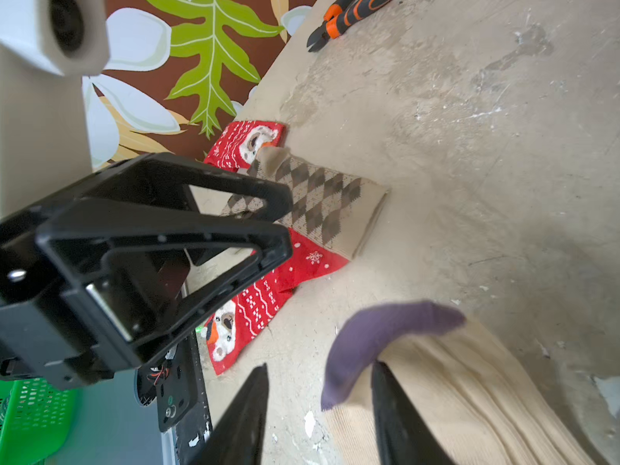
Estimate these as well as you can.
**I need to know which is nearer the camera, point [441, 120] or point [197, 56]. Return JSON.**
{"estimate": "point [441, 120]"}

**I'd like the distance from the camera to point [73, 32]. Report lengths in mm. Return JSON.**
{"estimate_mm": 100}

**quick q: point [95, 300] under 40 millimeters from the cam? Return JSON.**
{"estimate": false}

